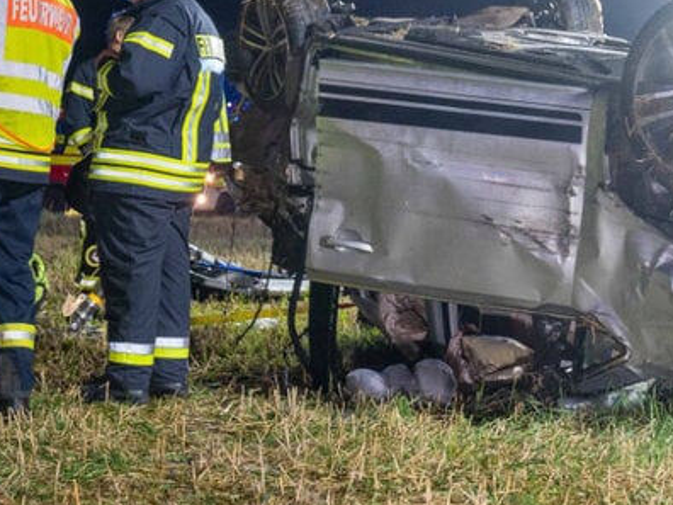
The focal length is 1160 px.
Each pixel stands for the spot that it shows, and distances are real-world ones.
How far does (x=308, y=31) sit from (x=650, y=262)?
1.90 m

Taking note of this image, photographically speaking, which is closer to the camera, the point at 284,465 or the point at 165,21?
the point at 284,465

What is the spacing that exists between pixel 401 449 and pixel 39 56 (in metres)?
2.15

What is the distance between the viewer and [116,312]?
16.0 feet

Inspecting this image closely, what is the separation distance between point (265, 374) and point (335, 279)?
985 mm

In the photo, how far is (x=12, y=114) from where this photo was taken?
462cm

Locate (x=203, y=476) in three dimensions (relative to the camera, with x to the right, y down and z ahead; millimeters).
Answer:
(-412, 702, 3751)

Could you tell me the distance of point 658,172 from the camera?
13.4 feet

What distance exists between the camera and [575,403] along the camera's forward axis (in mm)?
4586

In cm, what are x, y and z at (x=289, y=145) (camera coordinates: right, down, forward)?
(-21, -48, 522)

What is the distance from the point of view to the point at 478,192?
450 cm

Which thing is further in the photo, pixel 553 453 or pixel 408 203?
pixel 408 203

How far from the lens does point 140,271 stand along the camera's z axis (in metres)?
4.90

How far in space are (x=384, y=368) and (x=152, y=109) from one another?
1.62 m

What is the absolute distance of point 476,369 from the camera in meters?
4.84

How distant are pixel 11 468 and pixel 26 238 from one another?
1.31 metres

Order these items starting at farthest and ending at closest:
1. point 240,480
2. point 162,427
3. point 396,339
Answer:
point 396,339 → point 162,427 → point 240,480

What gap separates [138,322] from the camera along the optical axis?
4.87 metres

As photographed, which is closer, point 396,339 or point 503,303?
point 503,303

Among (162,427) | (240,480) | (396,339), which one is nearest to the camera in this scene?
(240,480)

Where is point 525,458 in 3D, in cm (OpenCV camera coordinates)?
(63, 68, 382)

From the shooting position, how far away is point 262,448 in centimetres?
402

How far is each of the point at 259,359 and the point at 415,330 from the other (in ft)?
3.34
